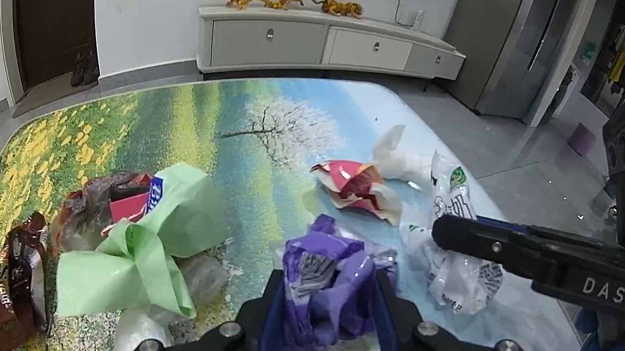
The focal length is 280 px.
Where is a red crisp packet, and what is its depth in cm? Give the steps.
Position in the image: (354, 184)
Edges: (314, 174), (398, 199)
Size in the image = √((398 − 314)² + (199 − 174)²) = 88 px
Real size ≈ 6.4 cm
Distance = focal length × real size ÷ size in the image = 280 × 6.4 ÷ 88 = 20.4 cm
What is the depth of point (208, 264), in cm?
13.7
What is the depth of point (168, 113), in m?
0.249
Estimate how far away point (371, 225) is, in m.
0.204
